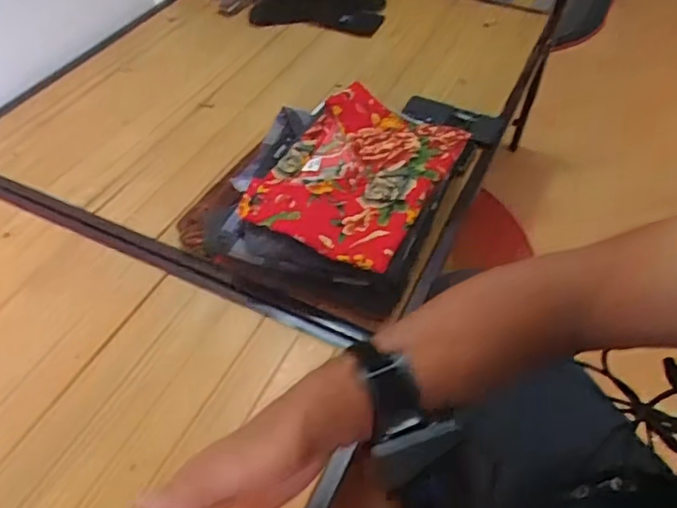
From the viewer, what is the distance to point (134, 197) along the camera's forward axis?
0.921 metres

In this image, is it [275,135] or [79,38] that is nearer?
[275,135]

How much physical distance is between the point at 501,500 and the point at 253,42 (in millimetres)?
975

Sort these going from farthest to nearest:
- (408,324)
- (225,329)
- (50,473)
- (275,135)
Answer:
1. (275,135)
2. (225,329)
3. (50,473)
4. (408,324)

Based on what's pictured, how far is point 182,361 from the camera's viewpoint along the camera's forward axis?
2.098 ft

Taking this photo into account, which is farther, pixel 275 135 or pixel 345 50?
pixel 345 50

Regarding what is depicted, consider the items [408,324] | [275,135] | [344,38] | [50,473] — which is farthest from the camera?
[344,38]

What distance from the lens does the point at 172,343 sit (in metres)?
0.657

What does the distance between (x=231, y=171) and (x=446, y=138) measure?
334mm

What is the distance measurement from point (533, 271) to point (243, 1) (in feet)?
3.299

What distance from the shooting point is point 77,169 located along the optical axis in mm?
875

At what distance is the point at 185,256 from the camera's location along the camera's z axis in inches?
29.32

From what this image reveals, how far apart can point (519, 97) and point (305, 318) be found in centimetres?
76.3

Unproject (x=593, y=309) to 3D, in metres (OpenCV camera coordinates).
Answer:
(0.175, 0.038, 0.390)

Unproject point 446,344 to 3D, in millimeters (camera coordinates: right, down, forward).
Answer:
(76, 64, 400)

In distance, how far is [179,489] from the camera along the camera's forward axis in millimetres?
321

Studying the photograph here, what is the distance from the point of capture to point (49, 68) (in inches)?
60.65

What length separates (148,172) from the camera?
0.920 metres

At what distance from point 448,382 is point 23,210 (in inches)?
26.37

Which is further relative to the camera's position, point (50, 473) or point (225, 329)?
point (225, 329)

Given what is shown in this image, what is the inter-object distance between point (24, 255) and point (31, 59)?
100.9cm

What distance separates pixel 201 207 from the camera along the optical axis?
0.785 metres

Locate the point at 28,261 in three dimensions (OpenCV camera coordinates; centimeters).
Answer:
(-41.4, 1.0, 74.2)
